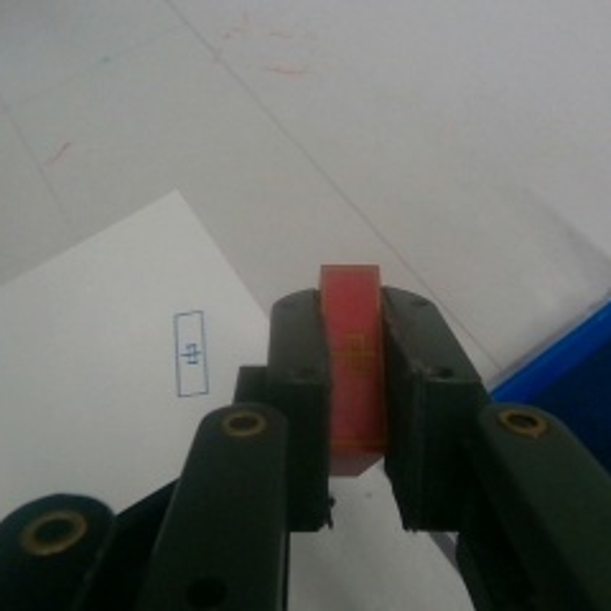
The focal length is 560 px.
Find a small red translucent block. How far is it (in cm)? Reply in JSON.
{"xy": [350, 288], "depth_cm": 10.7}
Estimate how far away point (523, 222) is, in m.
0.195
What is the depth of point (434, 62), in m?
0.236
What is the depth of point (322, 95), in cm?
23.2
